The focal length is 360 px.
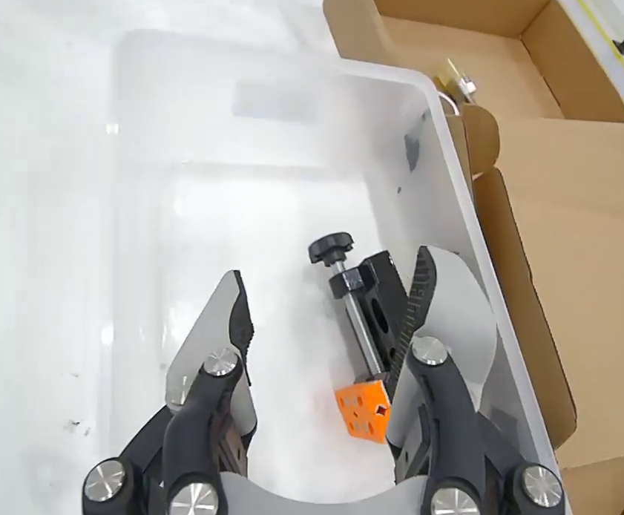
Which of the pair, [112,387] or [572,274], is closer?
[112,387]

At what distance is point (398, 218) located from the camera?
28.7 centimetres

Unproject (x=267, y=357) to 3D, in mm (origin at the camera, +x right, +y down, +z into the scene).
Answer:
(-32, 68, 242)

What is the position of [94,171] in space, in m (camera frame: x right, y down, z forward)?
(-0.156, -0.060, 0.266)

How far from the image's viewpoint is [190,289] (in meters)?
0.249

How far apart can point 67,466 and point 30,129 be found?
228mm

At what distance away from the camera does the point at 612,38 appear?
200.3cm

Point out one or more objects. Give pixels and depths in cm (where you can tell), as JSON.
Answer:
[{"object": "clear plastic bin", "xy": [451, 165]}, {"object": "orange block", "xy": [363, 411], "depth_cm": 20.8}, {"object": "black clamp", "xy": [378, 303], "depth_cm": 23.2}]

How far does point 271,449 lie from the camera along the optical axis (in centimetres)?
22.1

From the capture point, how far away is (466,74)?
42.8 cm

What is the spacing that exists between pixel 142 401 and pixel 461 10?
54.2 cm

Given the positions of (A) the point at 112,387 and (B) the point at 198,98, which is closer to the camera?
(A) the point at 112,387

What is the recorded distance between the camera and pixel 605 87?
15.86 inches

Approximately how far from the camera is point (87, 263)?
0.241 meters

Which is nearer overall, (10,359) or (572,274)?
(10,359)

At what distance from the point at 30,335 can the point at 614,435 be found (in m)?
0.371

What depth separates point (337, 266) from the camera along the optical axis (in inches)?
10.24

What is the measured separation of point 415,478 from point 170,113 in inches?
10.32
